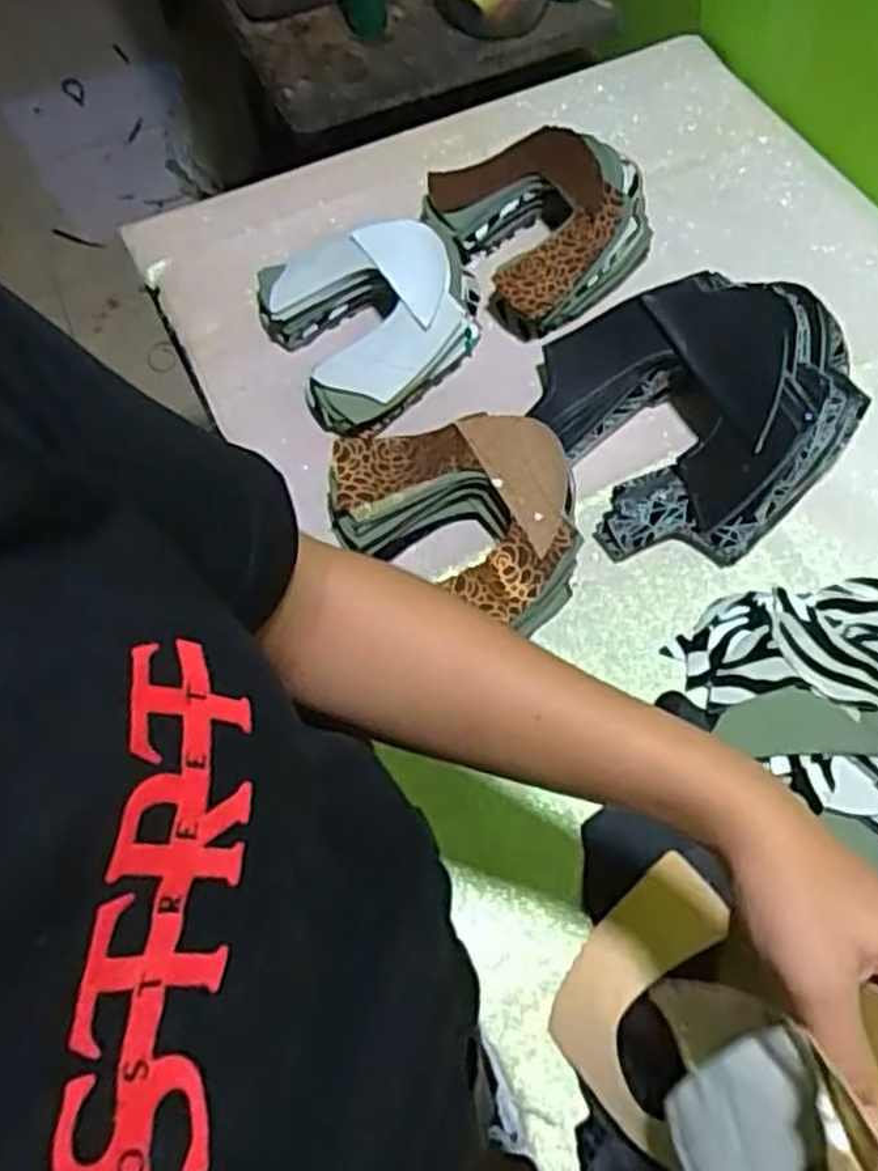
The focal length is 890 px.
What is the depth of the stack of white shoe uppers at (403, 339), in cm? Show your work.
Edge pixels: (272, 340), (451, 241)
Actual size ≈ 16.2 cm
Apparent size = sqrt((451 - 272)^2 + (340 - 241)^2) = 205 px
Distance = focal length * actual size / apparent size = 890 * 16.2 / 205 = 70.3 cm
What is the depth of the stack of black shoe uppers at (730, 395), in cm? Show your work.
Edge pixels: (571, 464), (836, 319)
Actual size ≈ 21.7 cm
Apparent size = sqrt((836 - 571)^2 + (464 - 319)^2) = 302 px
Distance = focal length * actual size / apparent size = 890 * 21.7 / 302 = 64.0 cm
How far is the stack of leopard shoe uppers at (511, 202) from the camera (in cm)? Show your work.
Edge pixels: (429, 172), (540, 339)
Actual size ≈ 16.8 cm
Apparent size = sqrt((540 - 429)^2 + (339 - 172)^2) = 201 px
Distance = focal length * actual size / apparent size = 890 * 16.8 / 201 = 74.4 cm
